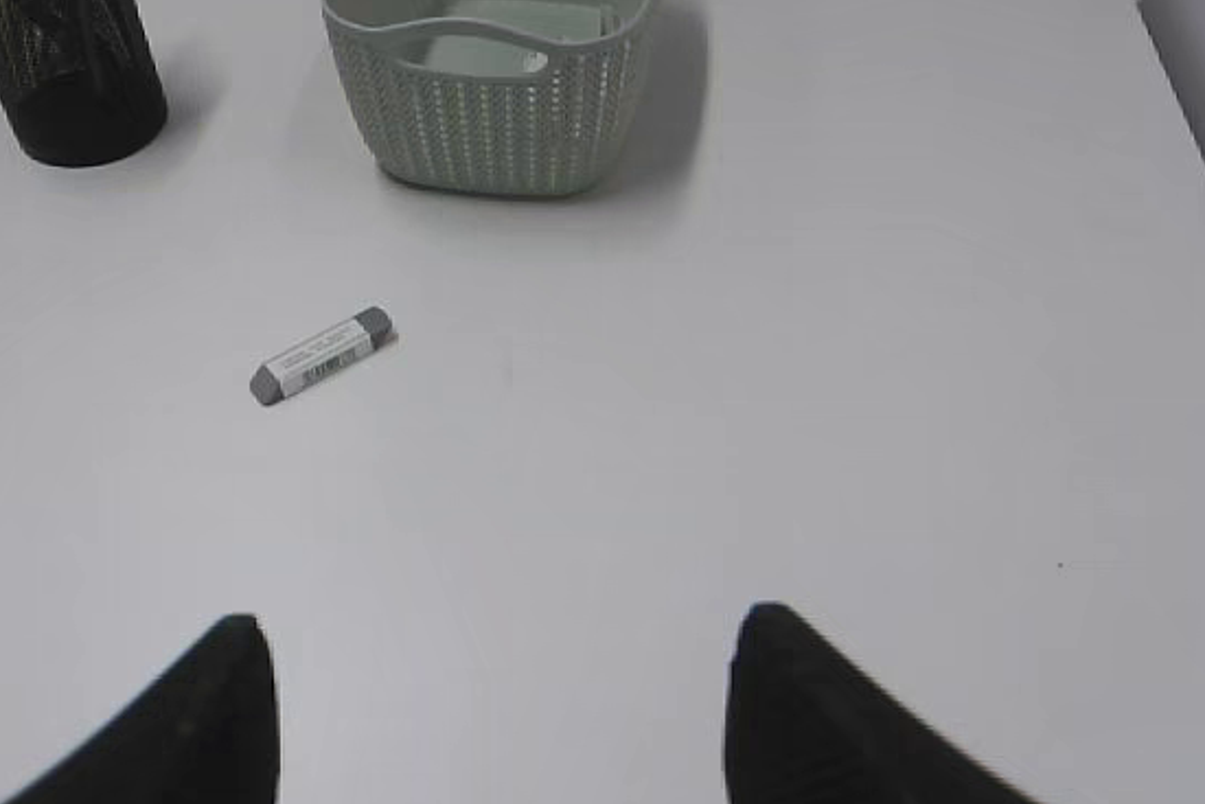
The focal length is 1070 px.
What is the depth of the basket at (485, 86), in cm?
48.6
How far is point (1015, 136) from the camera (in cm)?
53.5
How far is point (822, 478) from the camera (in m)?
0.409
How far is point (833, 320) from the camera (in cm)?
46.1
